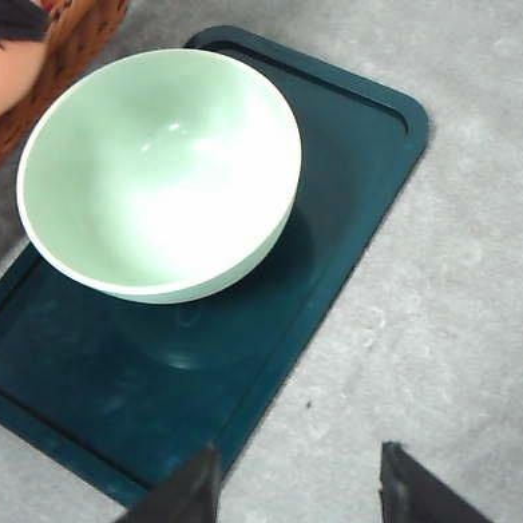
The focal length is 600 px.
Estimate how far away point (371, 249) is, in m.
0.328
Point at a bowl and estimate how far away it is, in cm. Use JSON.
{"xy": [157, 183], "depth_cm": 33.7}
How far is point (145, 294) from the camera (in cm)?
26.4
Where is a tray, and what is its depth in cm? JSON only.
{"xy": [118, 387], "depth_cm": 30.8}
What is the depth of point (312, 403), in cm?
30.1
